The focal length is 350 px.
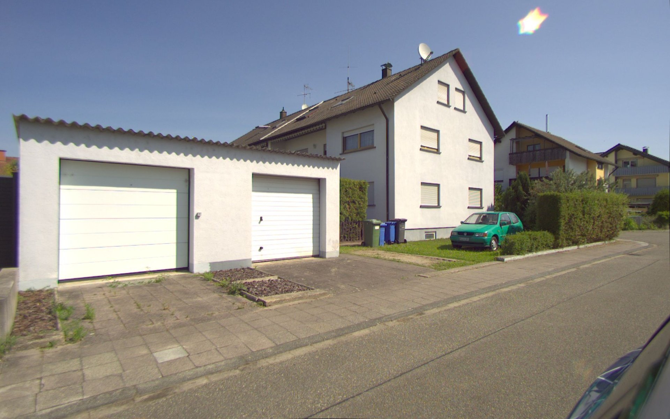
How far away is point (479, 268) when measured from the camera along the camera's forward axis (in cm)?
882

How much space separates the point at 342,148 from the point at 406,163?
13.1 feet

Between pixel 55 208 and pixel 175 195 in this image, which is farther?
pixel 175 195

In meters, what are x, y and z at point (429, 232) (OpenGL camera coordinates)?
(5.14, -1.34, -18.09)

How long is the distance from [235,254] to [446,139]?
1456 cm

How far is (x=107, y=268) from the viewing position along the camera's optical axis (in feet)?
22.8

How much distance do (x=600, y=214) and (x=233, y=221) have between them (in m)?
15.1

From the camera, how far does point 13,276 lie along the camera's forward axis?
507 centimetres

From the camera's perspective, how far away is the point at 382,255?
11171 mm

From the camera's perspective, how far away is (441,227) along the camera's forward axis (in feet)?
61.3

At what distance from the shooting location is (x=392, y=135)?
1643 centimetres

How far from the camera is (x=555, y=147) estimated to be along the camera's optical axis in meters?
34.8

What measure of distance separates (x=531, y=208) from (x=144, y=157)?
20.5 metres

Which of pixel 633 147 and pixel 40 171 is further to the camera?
pixel 633 147

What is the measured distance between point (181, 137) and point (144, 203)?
155 centimetres

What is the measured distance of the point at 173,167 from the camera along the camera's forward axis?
778cm

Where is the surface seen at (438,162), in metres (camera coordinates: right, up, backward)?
(5.75, 2.20, -18.49)

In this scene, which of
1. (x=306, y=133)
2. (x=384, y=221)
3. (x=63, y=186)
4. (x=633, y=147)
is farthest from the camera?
(x=633, y=147)

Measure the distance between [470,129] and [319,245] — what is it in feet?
48.0

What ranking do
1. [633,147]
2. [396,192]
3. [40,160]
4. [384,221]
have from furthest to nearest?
[633,147] → [396,192] → [384,221] → [40,160]

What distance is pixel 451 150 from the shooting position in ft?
63.4

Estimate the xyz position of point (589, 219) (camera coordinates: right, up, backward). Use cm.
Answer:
(1042, -53, -1394)

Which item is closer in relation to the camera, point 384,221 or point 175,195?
point 175,195
